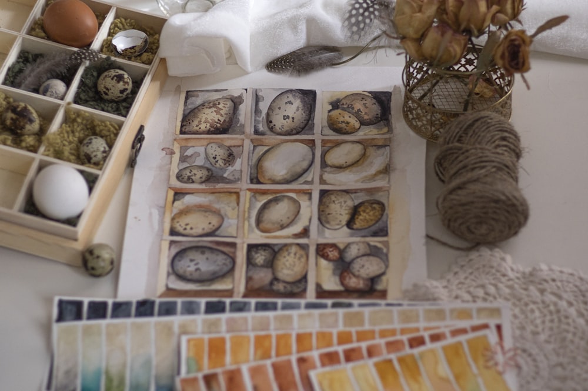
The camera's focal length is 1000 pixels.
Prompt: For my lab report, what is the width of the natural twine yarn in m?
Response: 0.064 m

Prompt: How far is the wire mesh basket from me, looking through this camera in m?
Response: 0.957 m

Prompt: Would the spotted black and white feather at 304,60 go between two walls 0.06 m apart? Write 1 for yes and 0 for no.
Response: 1

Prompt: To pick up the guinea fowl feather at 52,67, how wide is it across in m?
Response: 0.024 m

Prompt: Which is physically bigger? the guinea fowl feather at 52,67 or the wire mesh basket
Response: the wire mesh basket

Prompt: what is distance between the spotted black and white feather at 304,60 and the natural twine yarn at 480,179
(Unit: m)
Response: 0.242 m

